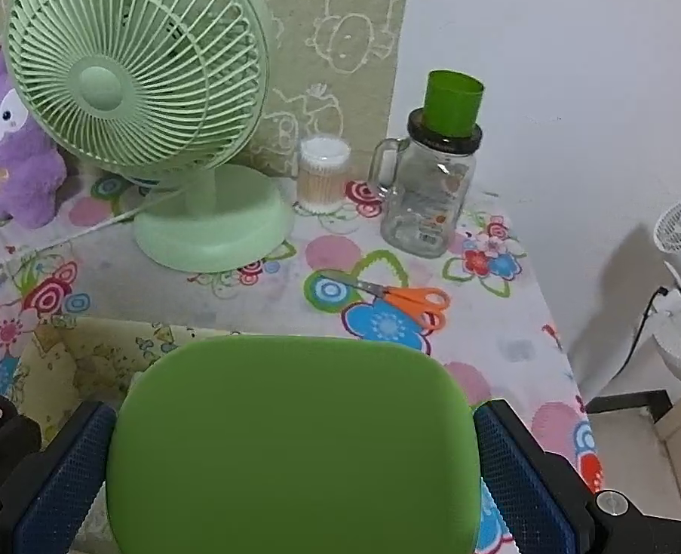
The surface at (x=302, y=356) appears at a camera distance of 11.5 centimeters.
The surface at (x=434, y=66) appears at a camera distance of 48.6 centimeters.
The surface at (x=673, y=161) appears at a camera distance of 57.8 centimeters.
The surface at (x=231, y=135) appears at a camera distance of 31.9 centimeters.
